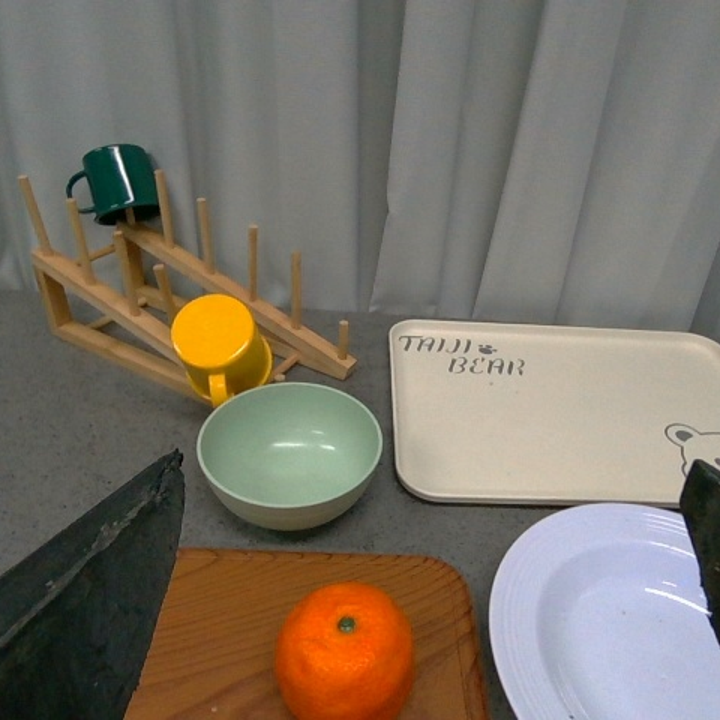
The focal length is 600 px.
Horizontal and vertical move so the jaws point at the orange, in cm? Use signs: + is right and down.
(-2.3, 19.8)
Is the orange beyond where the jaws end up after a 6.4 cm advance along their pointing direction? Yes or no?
Yes
